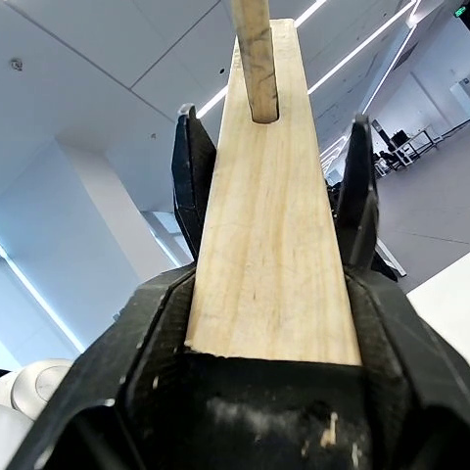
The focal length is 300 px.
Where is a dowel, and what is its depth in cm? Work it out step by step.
Location: (257, 59)
Opposite edges: (242, 62), (273, 59)
Span in pixels = sqrt((273 - 242)^2 + (62 - 59)^2) = 31 px
True span: about 1.1 cm
Distance from the camera = focal length * true span / span in pixels = 300 * 1.1 / 31 = 10.6 cm
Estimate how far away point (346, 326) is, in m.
0.070
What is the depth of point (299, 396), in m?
0.063
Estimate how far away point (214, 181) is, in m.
0.104
